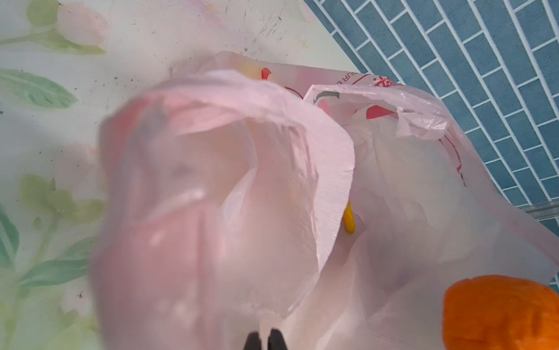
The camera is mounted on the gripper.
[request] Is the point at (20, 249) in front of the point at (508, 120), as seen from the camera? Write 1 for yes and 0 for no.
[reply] 1
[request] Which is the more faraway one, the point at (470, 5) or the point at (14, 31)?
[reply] point at (470, 5)
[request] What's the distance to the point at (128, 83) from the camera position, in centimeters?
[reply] 25.6
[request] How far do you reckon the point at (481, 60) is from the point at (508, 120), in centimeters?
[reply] 18.3
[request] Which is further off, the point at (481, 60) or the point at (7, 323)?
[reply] point at (481, 60)
